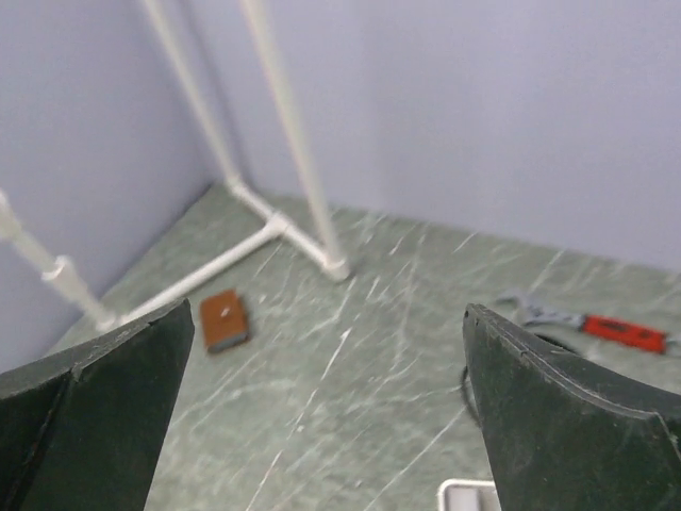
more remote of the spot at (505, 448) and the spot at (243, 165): spot at (243, 165)
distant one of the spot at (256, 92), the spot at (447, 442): spot at (256, 92)
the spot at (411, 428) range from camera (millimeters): 615
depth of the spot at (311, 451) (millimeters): 617
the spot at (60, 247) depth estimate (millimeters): 833
